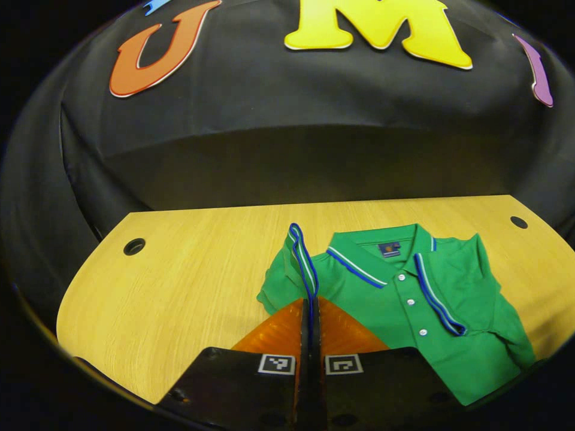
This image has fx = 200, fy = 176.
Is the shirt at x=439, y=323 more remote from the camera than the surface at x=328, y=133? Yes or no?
No
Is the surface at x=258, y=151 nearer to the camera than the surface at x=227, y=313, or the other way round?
The surface at x=227, y=313
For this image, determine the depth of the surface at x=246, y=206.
Roughly 14.9 in
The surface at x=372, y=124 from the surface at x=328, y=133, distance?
Roughly 2.9 in
